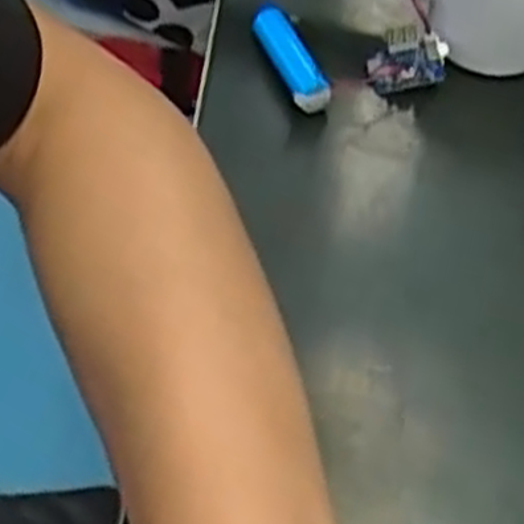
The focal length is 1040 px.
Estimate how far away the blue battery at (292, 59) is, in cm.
42.2
